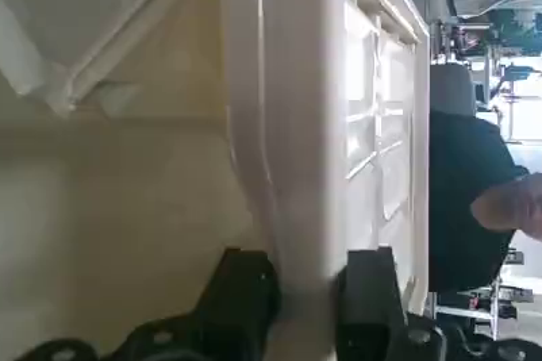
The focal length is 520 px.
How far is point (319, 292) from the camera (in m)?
0.125
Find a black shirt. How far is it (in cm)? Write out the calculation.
Pixel: (471, 160)
Endpoints: (475, 287), (478, 118)
Size in the image = sqrt((478 - 475)^2 + (287 - 118)^2) = 169 px
Physical size ≈ 44.1 cm
Depth = focal length * physical size / size in the image = 520 * 44.1 / 169 = 135.7 cm
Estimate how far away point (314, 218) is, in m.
0.122
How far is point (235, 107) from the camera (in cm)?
11.9
